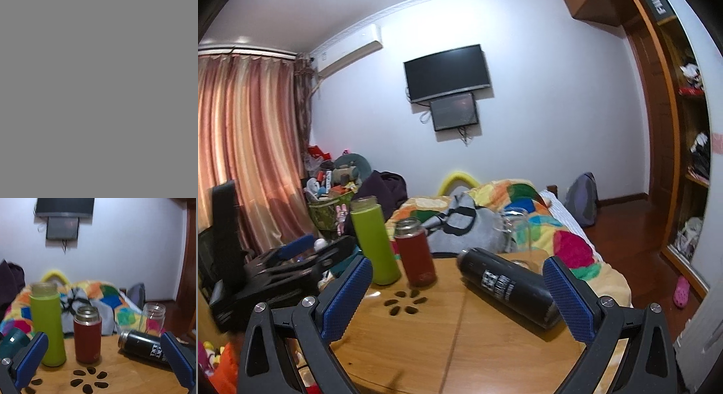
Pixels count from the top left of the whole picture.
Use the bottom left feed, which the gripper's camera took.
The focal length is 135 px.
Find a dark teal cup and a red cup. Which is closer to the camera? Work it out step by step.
Dark teal cup: pixel (13, 345), depth ≈ 22.2 cm
Red cup: pixel (87, 336), depth ≈ 25.6 cm
Compare the depths: 22.2 < 25.6
Closer to the camera: dark teal cup
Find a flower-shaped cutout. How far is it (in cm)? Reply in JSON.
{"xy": [89, 378], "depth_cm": 23.4}
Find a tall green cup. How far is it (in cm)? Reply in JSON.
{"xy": [47, 321], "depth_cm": 22.6}
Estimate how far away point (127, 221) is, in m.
1.706
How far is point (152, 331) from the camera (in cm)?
32.9
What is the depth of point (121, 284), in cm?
201.1
